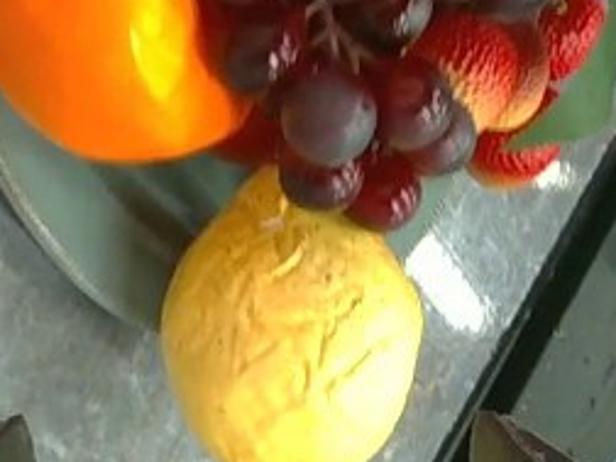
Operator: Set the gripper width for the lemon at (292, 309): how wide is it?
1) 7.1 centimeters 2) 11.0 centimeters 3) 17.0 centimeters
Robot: 1
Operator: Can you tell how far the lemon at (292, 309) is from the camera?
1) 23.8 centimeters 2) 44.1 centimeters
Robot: 1
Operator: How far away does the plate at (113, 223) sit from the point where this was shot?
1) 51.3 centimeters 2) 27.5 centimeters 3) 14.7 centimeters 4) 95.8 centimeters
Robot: 2
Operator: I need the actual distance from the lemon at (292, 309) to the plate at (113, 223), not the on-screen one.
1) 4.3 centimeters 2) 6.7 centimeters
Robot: 2
